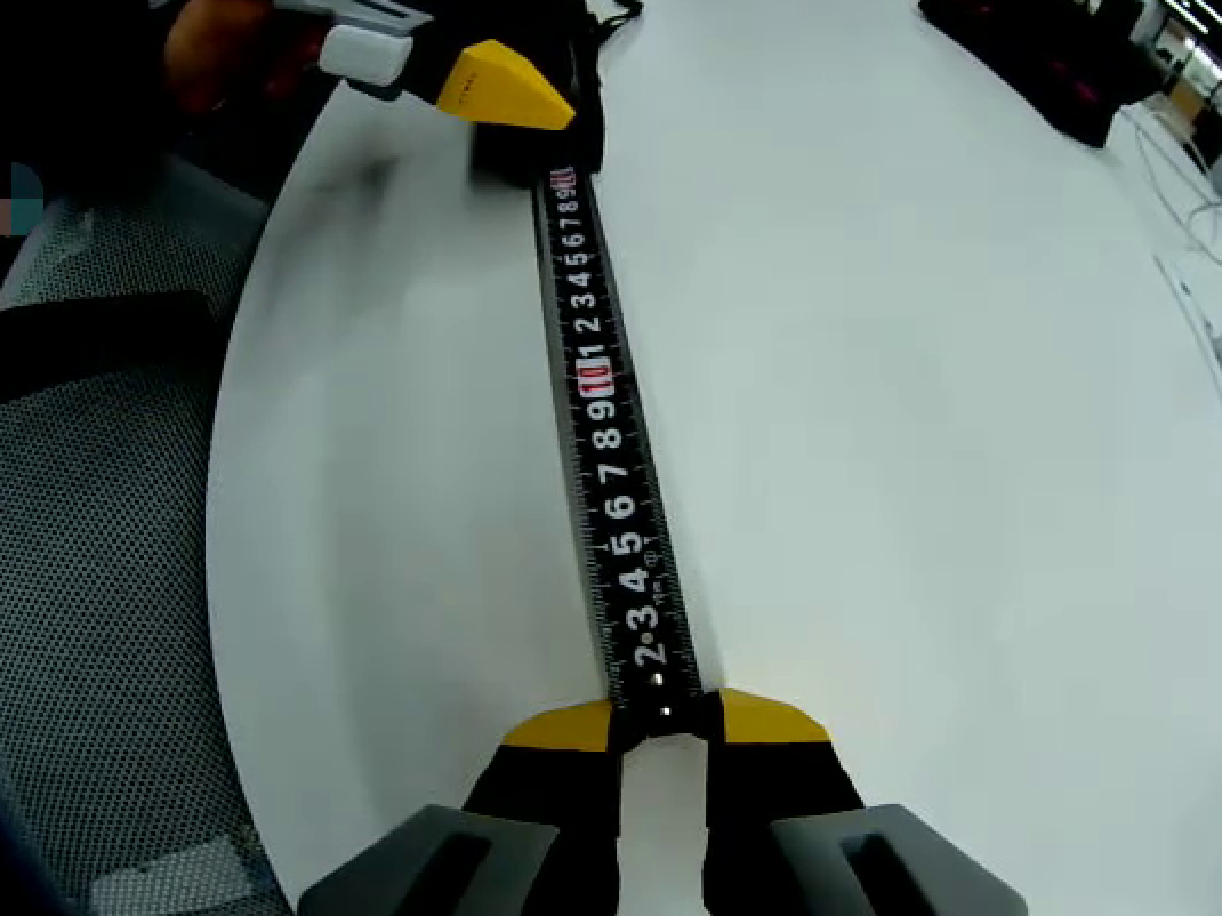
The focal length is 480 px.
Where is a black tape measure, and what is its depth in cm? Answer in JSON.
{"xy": [631, 583], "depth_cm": 11.6}
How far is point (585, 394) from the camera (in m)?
0.134
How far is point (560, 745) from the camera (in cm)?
7.8
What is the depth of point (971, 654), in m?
0.124
